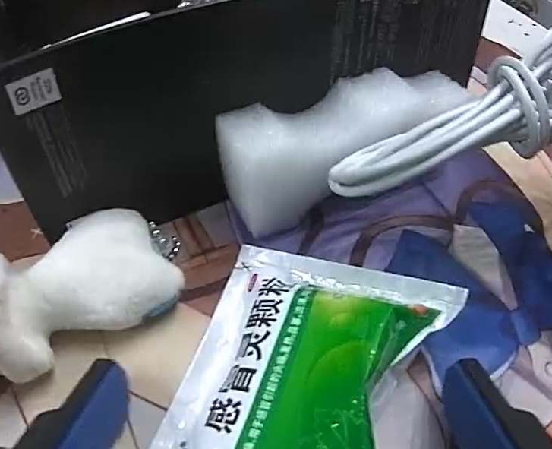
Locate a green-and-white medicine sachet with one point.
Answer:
(291, 417)

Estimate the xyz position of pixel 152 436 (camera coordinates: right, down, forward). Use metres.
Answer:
(-0.033, 0.056, 0.112)

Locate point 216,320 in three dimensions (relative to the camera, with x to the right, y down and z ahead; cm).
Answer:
(-1.8, 2.8, 13.3)

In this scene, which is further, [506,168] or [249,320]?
[506,168]

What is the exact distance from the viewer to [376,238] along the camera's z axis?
15.5cm

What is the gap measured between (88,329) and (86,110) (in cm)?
6.1

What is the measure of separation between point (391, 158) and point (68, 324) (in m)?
0.099

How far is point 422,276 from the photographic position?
0.145 m

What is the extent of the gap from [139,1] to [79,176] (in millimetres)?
126

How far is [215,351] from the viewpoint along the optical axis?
0.411ft

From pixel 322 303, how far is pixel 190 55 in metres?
0.076

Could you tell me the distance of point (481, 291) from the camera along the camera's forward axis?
0.464 feet

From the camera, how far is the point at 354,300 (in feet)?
0.406

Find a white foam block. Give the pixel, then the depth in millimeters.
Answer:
(291,143), 129 millimeters

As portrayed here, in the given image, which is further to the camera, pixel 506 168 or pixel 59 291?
pixel 506 168

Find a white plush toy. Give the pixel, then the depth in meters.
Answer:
(48, 311), 0.118 meters

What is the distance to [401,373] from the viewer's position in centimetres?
12.4

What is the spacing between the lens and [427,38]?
0.500 ft

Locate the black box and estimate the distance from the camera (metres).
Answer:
[216, 98], 0.132 metres

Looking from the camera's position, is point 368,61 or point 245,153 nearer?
point 245,153

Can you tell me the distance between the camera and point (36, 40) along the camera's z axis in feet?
0.630
